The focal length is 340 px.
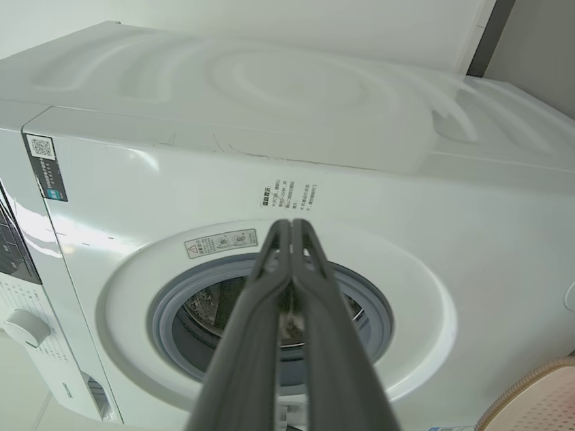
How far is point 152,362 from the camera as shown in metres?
0.525

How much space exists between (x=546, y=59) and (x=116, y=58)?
76.7 cm

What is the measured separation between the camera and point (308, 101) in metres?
0.429

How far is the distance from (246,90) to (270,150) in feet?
0.527

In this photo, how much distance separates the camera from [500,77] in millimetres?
770

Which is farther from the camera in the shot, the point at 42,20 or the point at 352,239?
the point at 42,20

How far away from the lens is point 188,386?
22.57 inches

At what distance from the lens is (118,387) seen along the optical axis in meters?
0.546

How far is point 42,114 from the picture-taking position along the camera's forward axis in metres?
0.293

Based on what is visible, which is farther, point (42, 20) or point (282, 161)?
point (42, 20)

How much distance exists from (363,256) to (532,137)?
0.982 feet

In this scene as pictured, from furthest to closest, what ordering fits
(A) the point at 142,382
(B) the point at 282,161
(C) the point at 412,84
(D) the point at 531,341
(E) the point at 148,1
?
(E) the point at 148,1, (C) the point at 412,84, (A) the point at 142,382, (D) the point at 531,341, (B) the point at 282,161

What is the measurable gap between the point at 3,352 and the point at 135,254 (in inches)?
57.35

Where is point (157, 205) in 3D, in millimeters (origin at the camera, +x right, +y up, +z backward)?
(-122, 10, -317)

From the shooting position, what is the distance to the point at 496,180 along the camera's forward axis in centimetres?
32.2

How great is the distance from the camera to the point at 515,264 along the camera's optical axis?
0.375 metres

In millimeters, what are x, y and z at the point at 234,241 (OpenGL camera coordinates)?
(-59, -28, -372)
